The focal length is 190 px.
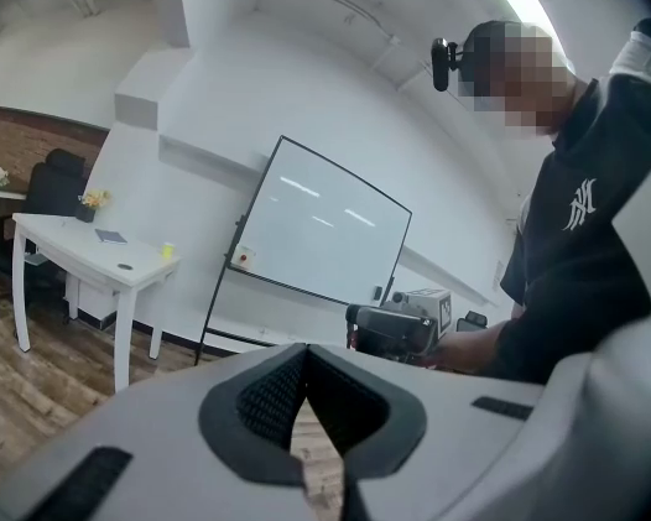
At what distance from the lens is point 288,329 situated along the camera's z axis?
61.27 inches

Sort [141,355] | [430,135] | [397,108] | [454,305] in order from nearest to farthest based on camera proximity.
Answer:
[141,355] → [397,108] → [430,135] → [454,305]

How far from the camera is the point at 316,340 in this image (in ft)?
5.528

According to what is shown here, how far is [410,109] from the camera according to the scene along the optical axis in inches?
64.41

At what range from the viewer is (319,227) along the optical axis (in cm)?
121.4

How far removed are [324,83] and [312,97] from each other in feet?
0.718

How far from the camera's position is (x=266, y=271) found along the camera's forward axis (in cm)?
111.1

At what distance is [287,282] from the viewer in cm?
117.6

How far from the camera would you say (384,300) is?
5.021ft

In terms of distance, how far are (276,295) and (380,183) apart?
1319mm

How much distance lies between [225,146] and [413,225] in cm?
179.1

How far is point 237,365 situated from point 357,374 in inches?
2.14

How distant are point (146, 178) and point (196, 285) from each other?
2.882ft

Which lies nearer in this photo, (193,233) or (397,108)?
(193,233)

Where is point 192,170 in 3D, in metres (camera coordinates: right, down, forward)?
(-0.953, -0.662, 1.070)

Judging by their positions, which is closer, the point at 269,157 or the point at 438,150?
the point at 269,157

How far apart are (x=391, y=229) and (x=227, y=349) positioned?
5.592 ft

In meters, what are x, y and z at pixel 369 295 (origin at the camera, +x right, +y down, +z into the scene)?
(0.349, 0.274, 1.458)

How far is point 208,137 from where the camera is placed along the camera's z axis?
964 mm

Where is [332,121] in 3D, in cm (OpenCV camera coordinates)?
(7.8, -113.0, 131.4)

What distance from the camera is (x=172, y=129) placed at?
33.13 inches

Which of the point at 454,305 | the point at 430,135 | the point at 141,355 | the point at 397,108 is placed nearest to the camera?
the point at 141,355

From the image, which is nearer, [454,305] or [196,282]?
[196,282]
